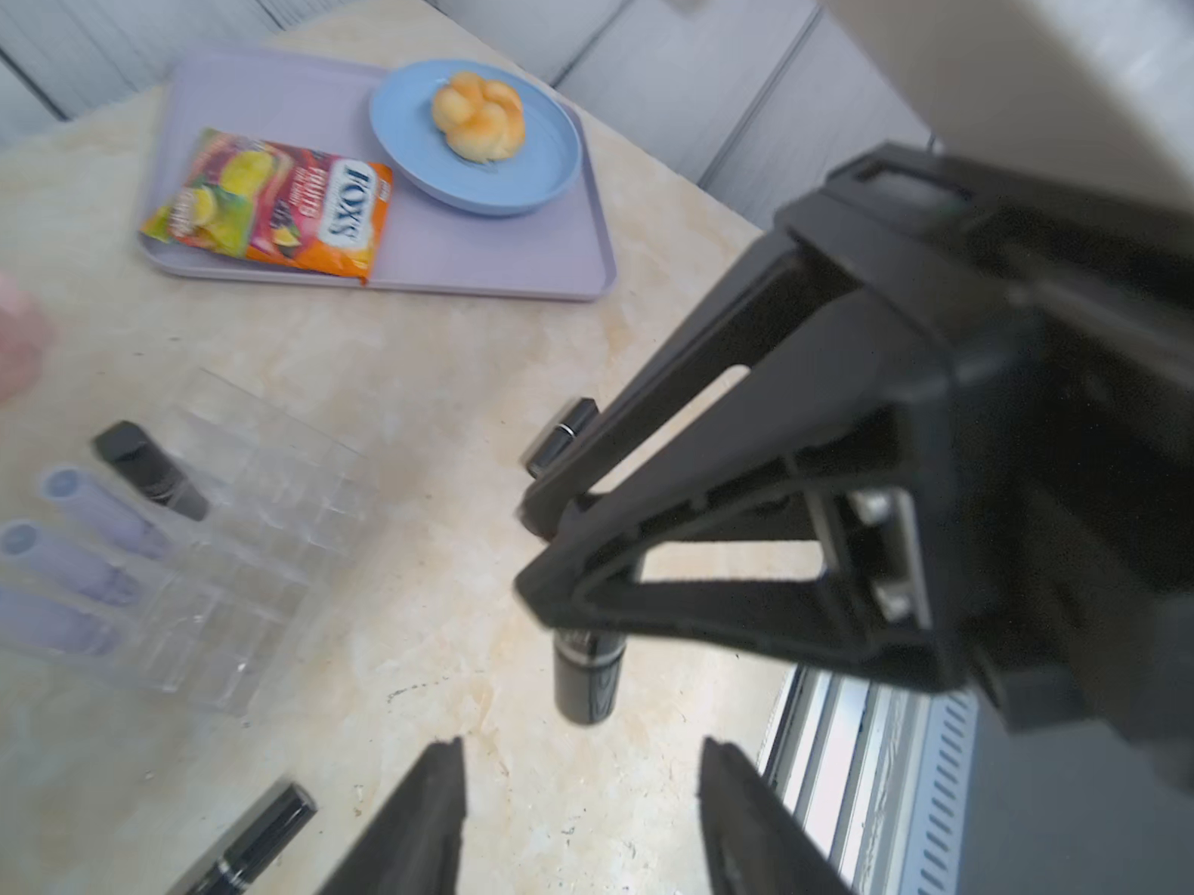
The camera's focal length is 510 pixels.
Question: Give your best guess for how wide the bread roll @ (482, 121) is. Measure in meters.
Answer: 0.086

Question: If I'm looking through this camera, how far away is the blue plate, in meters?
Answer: 0.498

